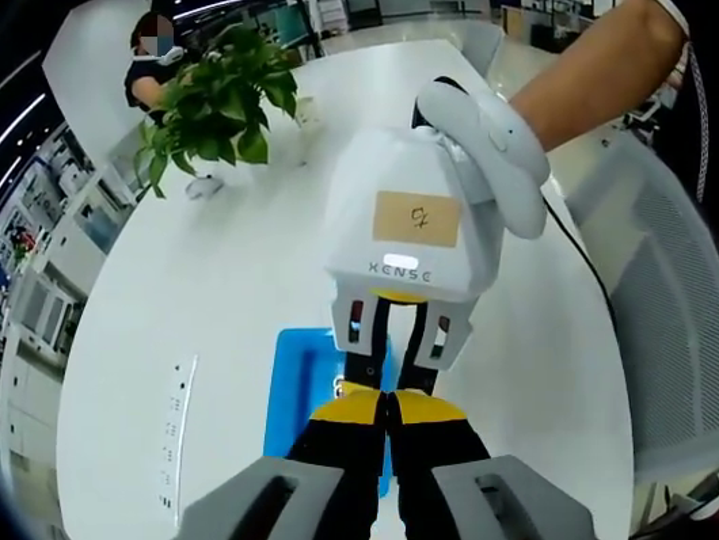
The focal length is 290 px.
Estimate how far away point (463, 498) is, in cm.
4.3
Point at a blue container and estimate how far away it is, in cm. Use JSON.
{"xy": [308, 362], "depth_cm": 31.6}
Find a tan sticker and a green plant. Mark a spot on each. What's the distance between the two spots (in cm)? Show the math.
Tan sticker: pixel (414, 219), depth ~ 8.6 cm
Green plant: pixel (215, 132), depth ~ 40.3 cm
Difference across the image ~ 37.8 cm
Depth difference = 40.3 - 8.6 = 31.7 cm
Distance = sqrt(difference across the image**2 + depth difference**2) = sqrt(37.8**2 + 31.7**2) = 49.3 cm
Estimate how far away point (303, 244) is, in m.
0.43
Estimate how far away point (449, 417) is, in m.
0.08
